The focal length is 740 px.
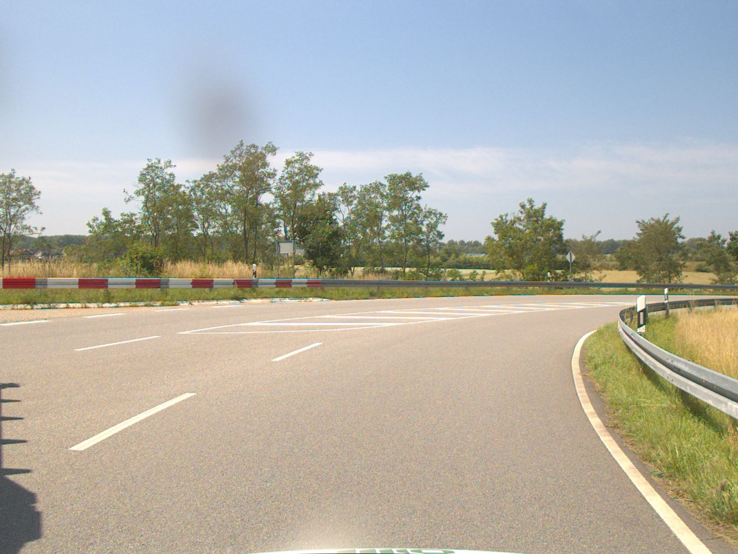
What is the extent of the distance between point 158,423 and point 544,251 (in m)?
51.6

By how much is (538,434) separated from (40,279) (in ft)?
64.2

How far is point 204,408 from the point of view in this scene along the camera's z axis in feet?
26.2

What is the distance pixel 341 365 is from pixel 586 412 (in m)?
4.51

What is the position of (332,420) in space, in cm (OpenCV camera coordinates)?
(-37, 141, 768)

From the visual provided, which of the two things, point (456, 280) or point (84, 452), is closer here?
point (84, 452)

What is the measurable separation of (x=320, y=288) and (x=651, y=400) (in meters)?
23.6

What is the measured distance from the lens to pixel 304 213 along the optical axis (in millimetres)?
37488

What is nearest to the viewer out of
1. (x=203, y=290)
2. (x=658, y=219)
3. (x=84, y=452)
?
(x=84, y=452)

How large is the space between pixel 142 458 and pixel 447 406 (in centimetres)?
391

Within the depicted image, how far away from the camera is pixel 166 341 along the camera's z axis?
1445 centimetres

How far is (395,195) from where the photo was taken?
46903mm

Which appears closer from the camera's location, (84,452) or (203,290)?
(84,452)

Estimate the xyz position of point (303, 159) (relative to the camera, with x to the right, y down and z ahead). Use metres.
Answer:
(-3.54, -6.05, 40.34)

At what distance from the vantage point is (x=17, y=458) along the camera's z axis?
18.7ft

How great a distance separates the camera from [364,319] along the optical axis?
2260 cm

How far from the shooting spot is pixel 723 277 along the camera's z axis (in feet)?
203

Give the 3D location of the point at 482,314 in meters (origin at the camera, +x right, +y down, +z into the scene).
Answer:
(4.23, 1.31, 27.82)

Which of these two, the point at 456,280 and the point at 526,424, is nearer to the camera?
the point at 526,424

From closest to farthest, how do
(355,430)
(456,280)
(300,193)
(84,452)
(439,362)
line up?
(84,452) < (355,430) < (439,362) < (300,193) < (456,280)

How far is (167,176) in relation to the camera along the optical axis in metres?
38.3

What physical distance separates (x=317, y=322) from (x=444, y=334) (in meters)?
3.72

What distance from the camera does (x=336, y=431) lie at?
282 inches
